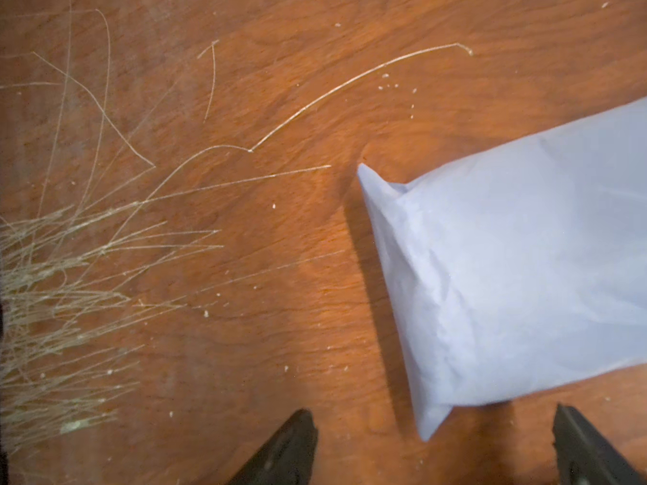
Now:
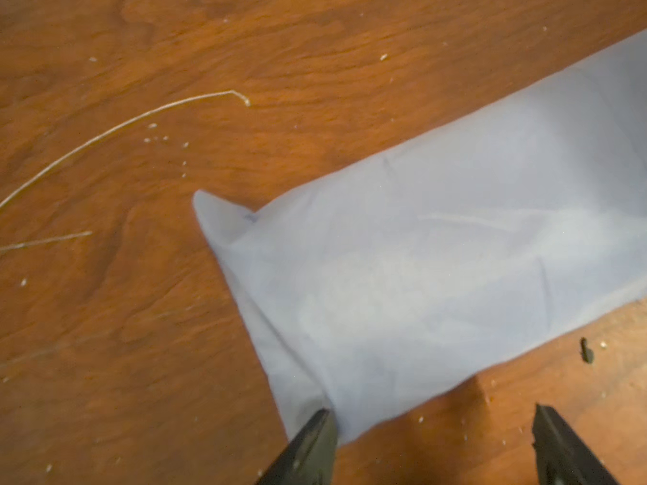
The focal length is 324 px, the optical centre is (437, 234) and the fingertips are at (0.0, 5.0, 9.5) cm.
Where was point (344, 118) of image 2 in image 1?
[565, 62]
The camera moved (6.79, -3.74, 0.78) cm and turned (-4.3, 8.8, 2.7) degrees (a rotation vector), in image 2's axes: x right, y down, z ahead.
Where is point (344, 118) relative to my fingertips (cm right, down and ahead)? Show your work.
Same point in image 1: (565, 62)
Lens distortion: small
Corrected for the turn = (565, 62) rotated by (4.3, -8.8, -2.7) degrees = (506, 34)
Disparity in x = 506 − 344 = 162 px
Pixels from centre = 506 − 437 = 69 px
Depth = (focal length × move right − pixels from centre × move ahead) ÷ disparity = (324 × 6.79 − 69 × 0.78) ÷ 162 = (2199.96 − 53.82) ÷ 162 = 2146.14 ÷ 162 = 13.2 cm
Right of the camera ≈ -3.9 cm
Down from the camera ≈ -4.5 cm
Offset = (right, down, depth) − fingertips = (-3.9, -4.5, 13.2) − (0.0, 5.0, 9.5) = (-3.9, -9.5, 3.7) cm
Between the fingers? no
